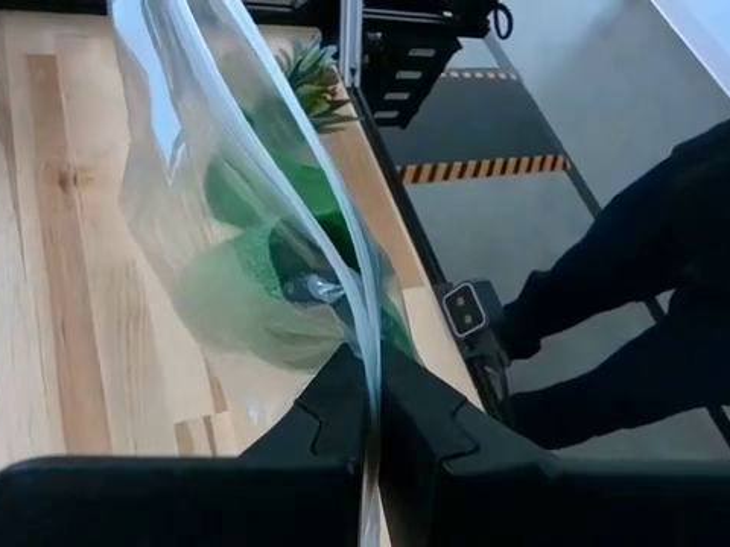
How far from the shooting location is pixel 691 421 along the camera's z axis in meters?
1.57

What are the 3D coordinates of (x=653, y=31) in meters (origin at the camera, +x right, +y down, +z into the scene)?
(1.587, -1.343, 2.863)

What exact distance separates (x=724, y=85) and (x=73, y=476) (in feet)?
10.48

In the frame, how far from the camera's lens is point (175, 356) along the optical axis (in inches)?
15.30

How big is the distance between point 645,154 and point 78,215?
7.816 ft

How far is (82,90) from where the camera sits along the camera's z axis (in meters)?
0.48

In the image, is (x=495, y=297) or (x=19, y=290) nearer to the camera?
(x=19, y=290)

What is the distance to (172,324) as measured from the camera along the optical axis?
0.40 metres

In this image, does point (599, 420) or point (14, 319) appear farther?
point (599, 420)

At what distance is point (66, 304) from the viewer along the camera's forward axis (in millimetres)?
374

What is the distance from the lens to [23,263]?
0.38 meters

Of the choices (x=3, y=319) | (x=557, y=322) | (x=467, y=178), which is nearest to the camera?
(x=3, y=319)

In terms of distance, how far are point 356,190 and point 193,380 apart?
0.27 m

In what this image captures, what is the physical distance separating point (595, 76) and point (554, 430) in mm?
1992

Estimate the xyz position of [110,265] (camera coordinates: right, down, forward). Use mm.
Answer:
(-218, -7, 403)

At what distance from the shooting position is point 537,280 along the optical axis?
3.762ft

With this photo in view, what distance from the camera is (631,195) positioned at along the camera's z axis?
907mm
